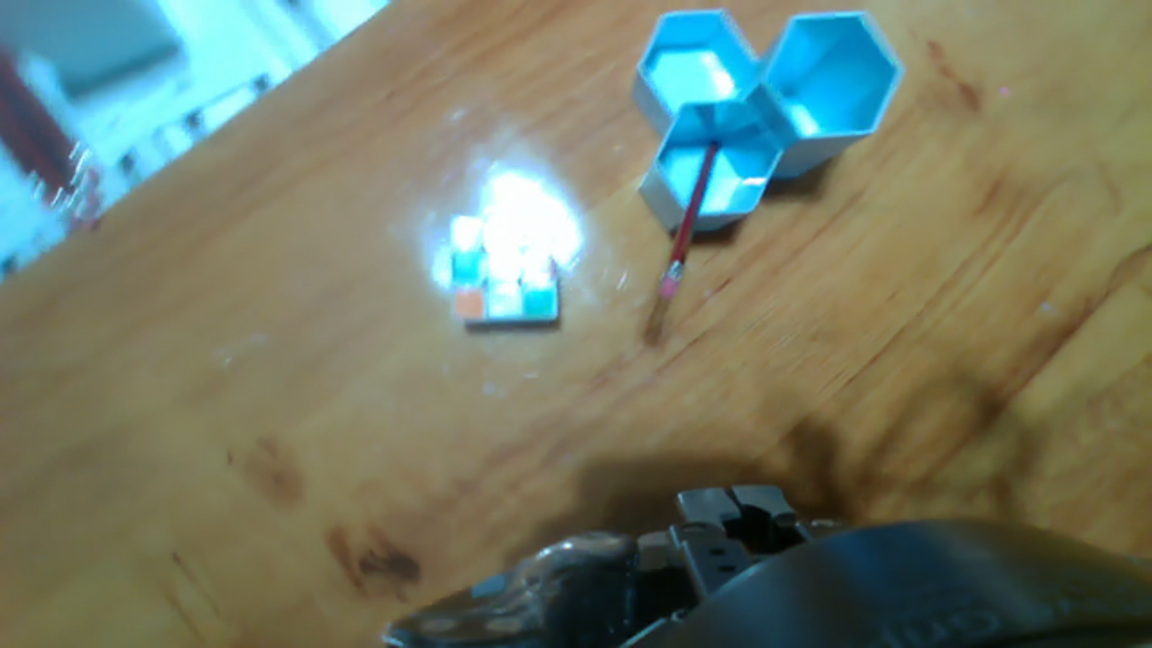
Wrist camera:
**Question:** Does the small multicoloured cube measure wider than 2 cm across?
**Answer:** yep

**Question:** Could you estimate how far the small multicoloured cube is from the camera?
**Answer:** 42.3 cm

